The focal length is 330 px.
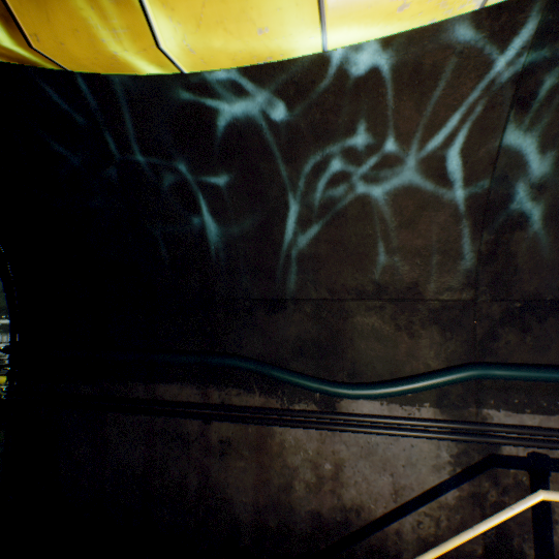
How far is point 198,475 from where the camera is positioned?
134 inches

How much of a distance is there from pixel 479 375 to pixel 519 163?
173cm

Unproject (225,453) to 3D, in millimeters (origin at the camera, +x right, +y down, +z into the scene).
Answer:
(-539, 1757, 3363)

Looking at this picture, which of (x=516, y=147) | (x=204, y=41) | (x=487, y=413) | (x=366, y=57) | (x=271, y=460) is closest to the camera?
(x=204, y=41)

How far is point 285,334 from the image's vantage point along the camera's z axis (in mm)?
3305

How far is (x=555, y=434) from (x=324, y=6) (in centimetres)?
341

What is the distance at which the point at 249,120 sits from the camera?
8.36ft

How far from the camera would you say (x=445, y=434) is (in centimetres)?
282

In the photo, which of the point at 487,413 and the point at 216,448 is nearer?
the point at 487,413

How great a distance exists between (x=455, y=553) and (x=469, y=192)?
307 cm

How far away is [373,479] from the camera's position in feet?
9.88

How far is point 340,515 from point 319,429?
2.63 feet

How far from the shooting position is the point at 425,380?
9.37 ft

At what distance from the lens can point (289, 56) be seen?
112 centimetres

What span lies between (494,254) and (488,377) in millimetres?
1055

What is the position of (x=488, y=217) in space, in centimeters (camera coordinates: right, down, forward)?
(173, -51, 267)

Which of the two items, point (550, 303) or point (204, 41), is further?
point (550, 303)

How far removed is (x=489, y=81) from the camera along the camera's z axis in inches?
82.5

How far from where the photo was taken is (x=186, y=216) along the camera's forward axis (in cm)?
323

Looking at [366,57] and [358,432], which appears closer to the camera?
[366,57]

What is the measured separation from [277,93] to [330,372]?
243cm

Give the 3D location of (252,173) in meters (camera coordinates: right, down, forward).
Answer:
(-0.23, -0.92, 2.86)

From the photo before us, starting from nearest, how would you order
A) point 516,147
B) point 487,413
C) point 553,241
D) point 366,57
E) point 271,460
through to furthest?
point 366,57, point 516,147, point 553,241, point 487,413, point 271,460
